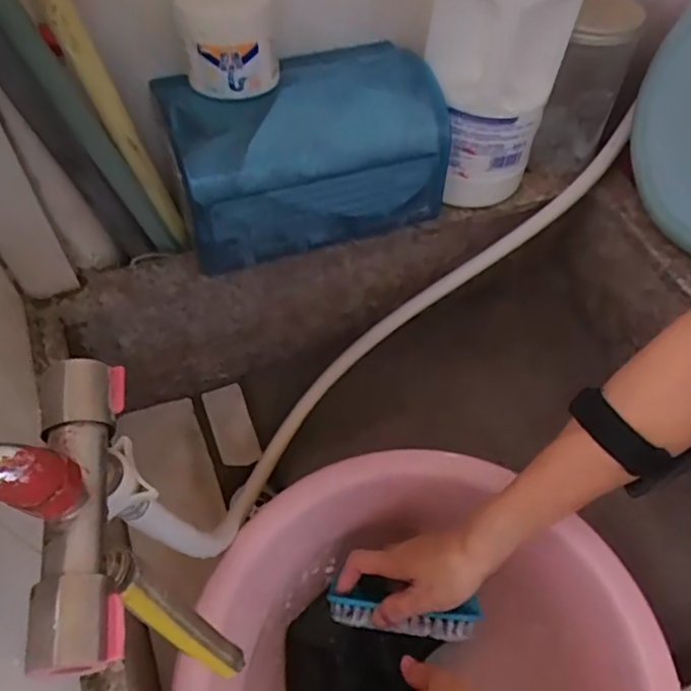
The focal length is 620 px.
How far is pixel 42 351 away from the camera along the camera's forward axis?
478 mm

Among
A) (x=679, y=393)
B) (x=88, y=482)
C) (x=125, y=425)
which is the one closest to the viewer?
(x=88, y=482)

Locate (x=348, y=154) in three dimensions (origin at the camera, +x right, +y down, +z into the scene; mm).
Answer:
(2, -150, 486)

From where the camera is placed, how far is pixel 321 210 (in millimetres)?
510

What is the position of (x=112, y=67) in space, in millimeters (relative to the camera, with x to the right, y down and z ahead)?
(-183, -219, 486)

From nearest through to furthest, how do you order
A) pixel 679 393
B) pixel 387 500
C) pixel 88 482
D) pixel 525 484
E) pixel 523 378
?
pixel 88 482 < pixel 679 393 < pixel 525 484 < pixel 387 500 < pixel 523 378

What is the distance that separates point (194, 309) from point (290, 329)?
11.7 centimetres

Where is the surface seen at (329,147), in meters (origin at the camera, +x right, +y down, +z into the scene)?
(-0.012, -0.154, 0.481)

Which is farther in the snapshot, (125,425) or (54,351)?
(125,425)

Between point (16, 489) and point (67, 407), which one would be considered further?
point (67, 407)

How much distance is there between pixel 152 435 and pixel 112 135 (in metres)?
0.317

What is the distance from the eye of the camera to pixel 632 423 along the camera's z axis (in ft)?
1.293

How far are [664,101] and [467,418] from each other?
0.389 metres

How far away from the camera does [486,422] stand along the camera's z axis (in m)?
0.747

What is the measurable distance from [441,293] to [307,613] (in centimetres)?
32.7

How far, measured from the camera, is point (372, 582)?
52.1cm

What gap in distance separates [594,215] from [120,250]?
1.506 ft

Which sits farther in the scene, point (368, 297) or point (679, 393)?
point (368, 297)

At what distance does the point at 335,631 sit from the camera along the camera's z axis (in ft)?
1.718

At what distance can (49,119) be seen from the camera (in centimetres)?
39.7

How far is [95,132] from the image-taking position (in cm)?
43.3

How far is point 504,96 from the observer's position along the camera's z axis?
51.0 centimetres

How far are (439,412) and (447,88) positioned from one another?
37.5 centimetres
